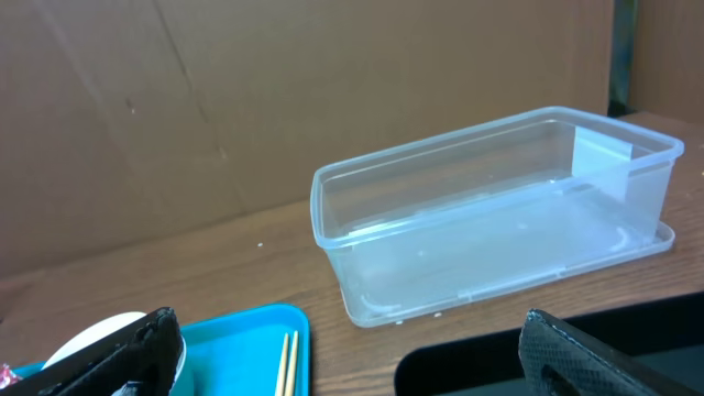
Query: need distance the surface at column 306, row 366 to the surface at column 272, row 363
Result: 4.5 centimetres.
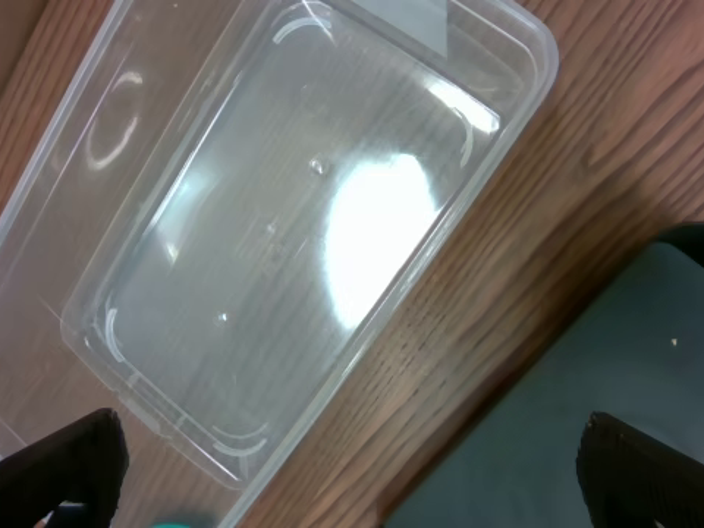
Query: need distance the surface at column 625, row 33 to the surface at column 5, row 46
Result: 41.8 centimetres.
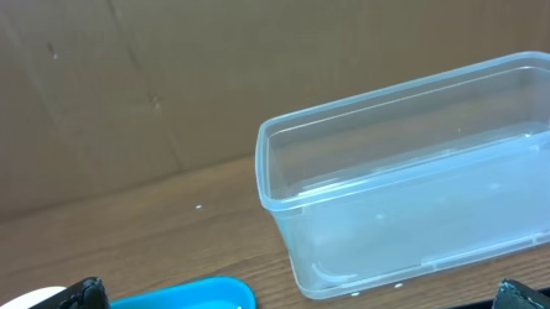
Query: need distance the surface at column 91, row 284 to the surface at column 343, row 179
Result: 41.7 centimetres.
